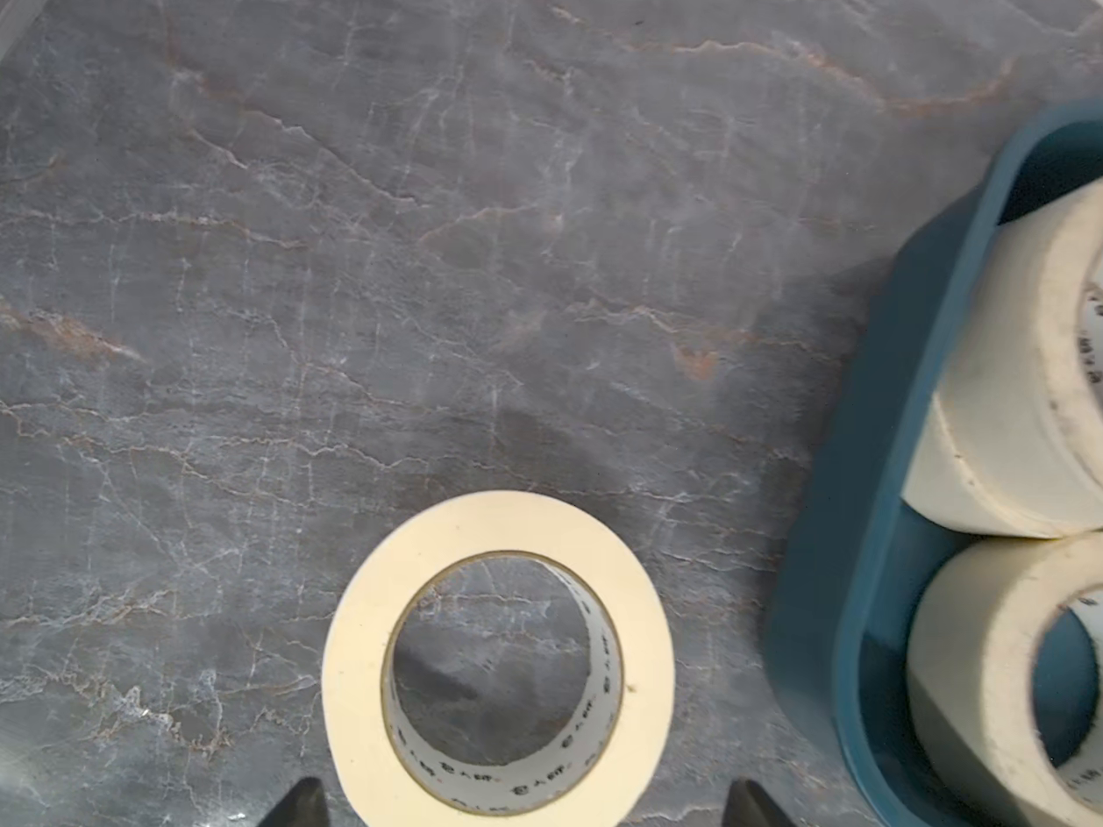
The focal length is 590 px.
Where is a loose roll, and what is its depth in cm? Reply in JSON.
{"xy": [360, 688], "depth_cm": 18.3}
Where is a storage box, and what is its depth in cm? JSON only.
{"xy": [849, 651], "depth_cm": 17.3}
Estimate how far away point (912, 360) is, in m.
0.19
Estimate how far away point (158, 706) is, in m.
0.21
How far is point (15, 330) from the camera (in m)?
0.21
